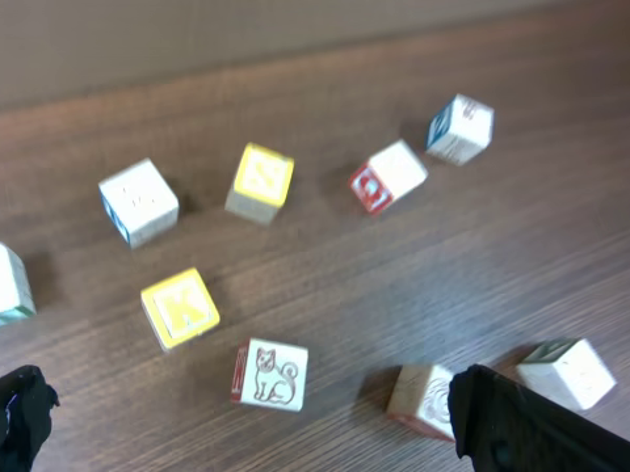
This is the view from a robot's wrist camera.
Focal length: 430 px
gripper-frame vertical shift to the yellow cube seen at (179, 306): Down 2.0 in.
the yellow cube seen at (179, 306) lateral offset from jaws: Left 1.5 in.
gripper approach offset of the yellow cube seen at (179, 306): 4.0 in.
